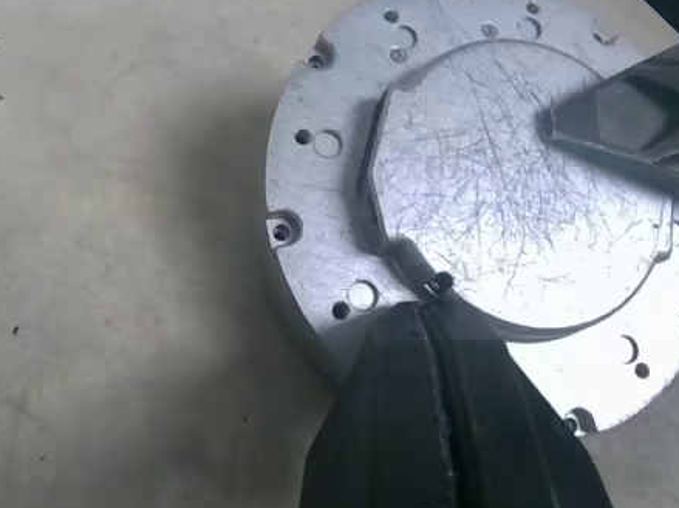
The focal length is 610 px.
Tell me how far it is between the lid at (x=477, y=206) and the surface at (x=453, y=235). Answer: 7 mm.
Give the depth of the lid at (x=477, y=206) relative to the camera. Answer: 106 mm.
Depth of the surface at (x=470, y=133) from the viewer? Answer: 111 mm.
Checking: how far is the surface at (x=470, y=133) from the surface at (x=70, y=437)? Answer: 87 mm.
